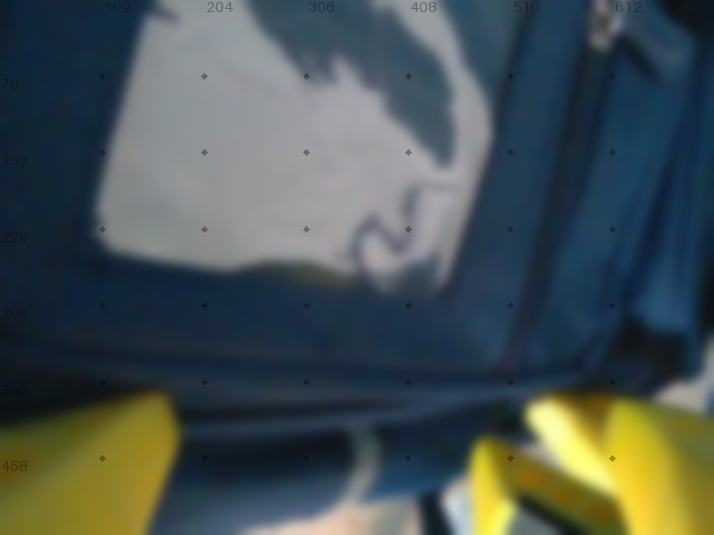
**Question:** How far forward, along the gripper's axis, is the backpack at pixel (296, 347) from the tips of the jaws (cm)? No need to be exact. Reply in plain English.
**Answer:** 2 cm from the fingertips.

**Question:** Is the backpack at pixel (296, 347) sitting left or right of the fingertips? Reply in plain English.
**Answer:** The answer is left.

